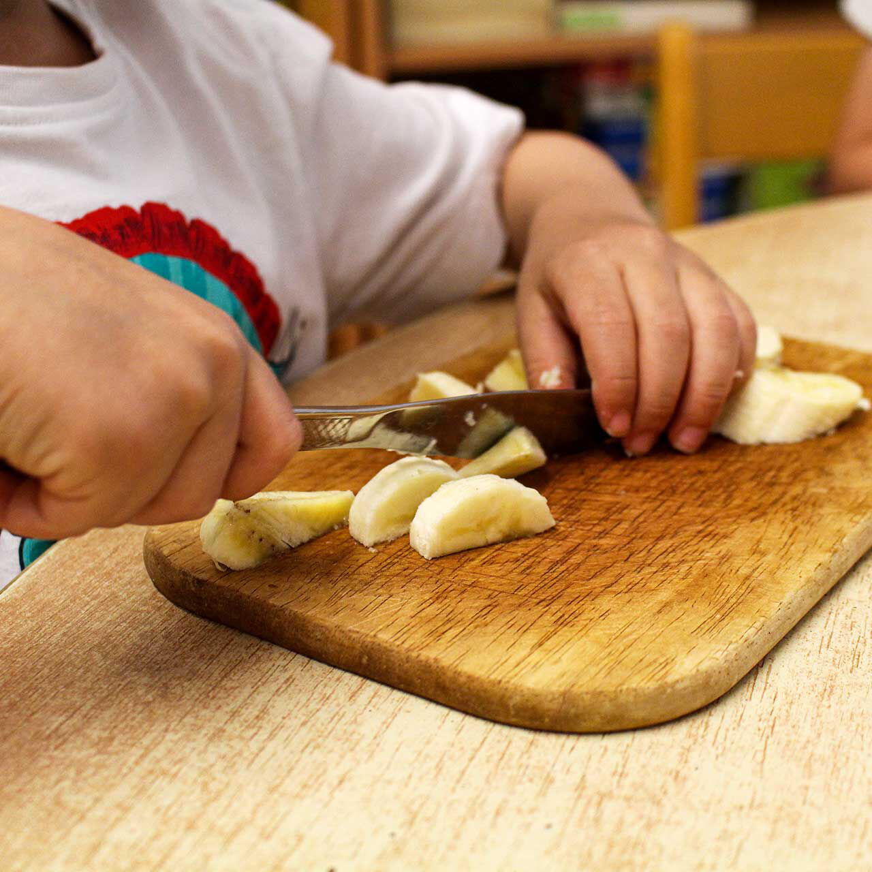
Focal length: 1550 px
> depth of the banana slice @ x=270, y=524
Tell me briefly.
About 446 mm.
> depth of the knife
Tell me briefly.
About 489 mm.
> depth of the surface at x=420, y=629
Tell me briefly.
About 413 mm.
> depth of the surface at x=529, y=636
Tell me briefly.
About 409 mm.
> depth of the surface at x=411, y=212
Tell me briefly.
About 702 mm.
> depth of the surface at x=146, y=172
Tell me briefly.
About 559 mm.
> Judging from the image, how far is the knife @ x=457, y=423 from the banana slice @ x=270, y=524? Tell me briefly.
roughly 75 mm
